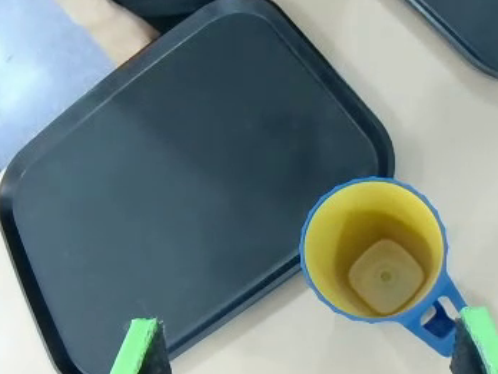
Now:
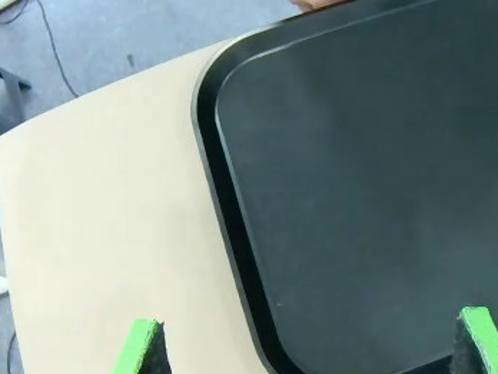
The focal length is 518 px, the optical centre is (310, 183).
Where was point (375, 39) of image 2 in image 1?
[98, 124]
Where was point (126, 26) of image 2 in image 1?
hidden
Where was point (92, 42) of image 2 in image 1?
hidden
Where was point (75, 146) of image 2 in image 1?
out of view
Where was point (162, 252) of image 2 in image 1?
[3, 313]
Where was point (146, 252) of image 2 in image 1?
out of view
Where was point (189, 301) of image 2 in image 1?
[22, 341]
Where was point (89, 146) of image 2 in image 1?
out of view
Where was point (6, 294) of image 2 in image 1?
out of view
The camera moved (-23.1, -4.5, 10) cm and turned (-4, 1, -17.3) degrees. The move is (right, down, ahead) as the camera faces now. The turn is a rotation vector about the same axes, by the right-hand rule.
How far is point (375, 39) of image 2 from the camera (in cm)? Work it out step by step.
Match in image 1: (98, 124)
Lens distortion: too large to triangulate
Estimated depth ~ 36.4 cm
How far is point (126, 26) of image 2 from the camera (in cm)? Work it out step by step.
Match in image 1: hidden, so can't triangulate
Estimated depth ~ 146.0 cm
